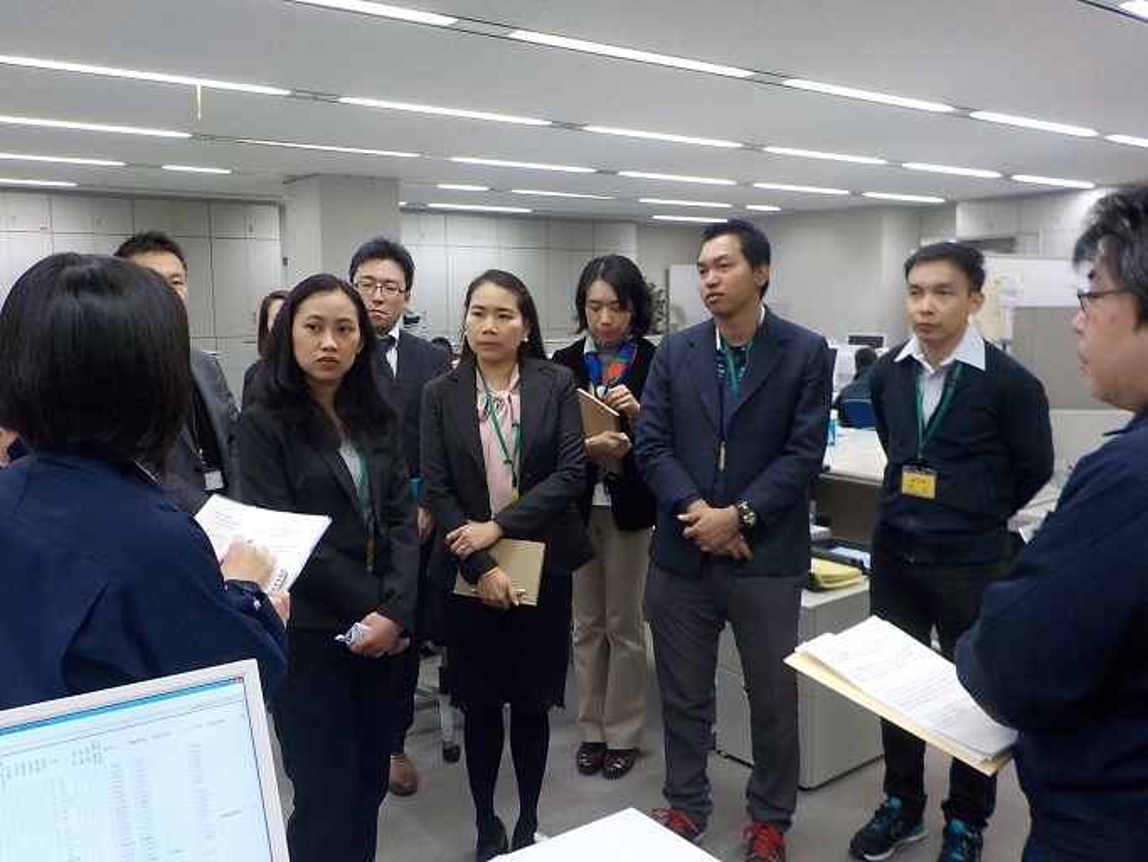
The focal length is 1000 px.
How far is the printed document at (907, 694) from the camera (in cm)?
143.7
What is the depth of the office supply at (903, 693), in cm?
143.7
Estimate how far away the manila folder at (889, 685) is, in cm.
143.7
